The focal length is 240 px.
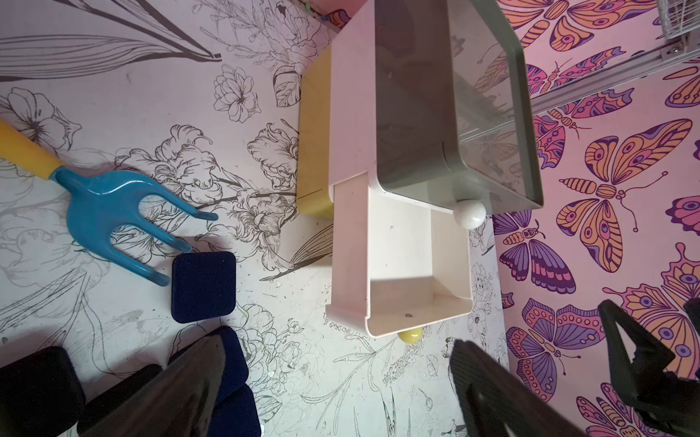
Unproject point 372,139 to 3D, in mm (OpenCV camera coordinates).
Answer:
(31, -66, 231)

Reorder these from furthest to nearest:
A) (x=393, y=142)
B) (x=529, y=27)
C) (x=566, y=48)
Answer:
(x=566, y=48), (x=529, y=27), (x=393, y=142)

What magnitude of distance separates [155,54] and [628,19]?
31.30 inches

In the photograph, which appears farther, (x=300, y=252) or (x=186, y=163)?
(x=300, y=252)

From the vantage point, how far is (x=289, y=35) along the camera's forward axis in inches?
14.07

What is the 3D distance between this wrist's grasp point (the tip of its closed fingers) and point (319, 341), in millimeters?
254

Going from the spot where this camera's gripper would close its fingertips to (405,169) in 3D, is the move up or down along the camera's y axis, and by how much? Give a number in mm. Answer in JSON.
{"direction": "up", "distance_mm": 84}

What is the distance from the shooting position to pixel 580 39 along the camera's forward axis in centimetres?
50.9

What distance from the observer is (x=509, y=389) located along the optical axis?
0.071 m

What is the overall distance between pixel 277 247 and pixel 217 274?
79 mm

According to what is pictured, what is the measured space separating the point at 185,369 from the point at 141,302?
0.195m

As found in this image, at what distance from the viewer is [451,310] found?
31.5 cm

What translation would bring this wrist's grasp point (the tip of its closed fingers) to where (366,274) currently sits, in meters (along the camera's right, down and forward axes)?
(0.024, -0.001, 0.120)

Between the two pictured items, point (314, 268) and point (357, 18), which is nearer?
point (357, 18)

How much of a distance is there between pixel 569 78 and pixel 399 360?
76.7 cm

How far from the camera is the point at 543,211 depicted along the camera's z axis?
688 millimetres

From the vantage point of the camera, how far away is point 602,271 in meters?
0.593

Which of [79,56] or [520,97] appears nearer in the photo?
[79,56]

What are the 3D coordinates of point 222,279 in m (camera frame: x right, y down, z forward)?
(-0.115, 0.060, 0.243)

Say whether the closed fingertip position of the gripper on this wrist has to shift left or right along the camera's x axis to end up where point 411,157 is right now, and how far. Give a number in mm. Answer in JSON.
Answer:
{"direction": "right", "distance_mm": 57}

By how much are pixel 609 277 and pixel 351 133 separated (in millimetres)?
746

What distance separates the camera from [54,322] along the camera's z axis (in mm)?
188

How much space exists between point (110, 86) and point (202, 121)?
0.250 feet

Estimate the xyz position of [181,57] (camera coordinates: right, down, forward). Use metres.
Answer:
(-0.170, -0.159, 0.265)

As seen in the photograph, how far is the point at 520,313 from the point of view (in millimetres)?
712

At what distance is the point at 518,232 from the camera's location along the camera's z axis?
727mm

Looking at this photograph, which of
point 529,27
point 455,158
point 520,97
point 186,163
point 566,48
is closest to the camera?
point 455,158
